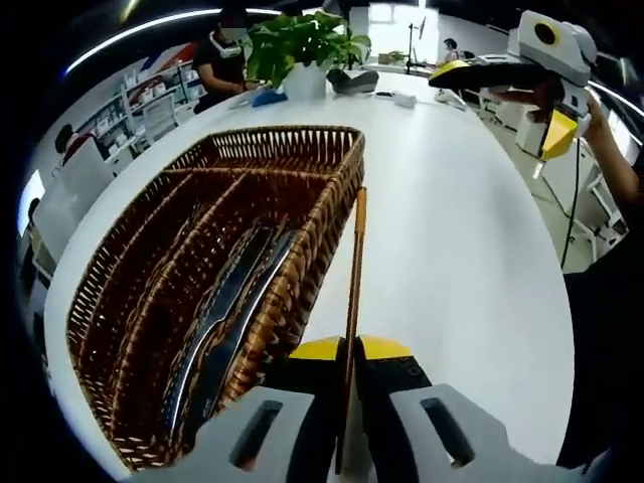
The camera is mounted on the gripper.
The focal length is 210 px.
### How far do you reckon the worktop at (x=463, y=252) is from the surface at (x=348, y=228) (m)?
The Euclidean distance from the worktop at (x=463, y=252) to the surface at (x=348, y=228) measures 0.100 metres.

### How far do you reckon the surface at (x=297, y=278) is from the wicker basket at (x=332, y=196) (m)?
The Euclidean distance from the surface at (x=297, y=278) to the wicker basket at (x=332, y=196) measures 0.058 metres.

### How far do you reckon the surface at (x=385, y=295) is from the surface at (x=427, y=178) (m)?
The Euclidean distance from the surface at (x=385, y=295) to the surface at (x=427, y=178) measures 0.157 metres.

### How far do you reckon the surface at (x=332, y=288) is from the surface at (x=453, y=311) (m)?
The Euclidean distance from the surface at (x=332, y=288) to the surface at (x=453, y=311) measures 0.087 metres.

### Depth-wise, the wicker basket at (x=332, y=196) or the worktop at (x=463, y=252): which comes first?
Of the wicker basket at (x=332, y=196) and the worktop at (x=463, y=252), the lower depth value goes to the wicker basket.

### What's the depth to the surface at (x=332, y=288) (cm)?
The surface at (x=332, y=288) sits 14.5 centimetres from the camera.

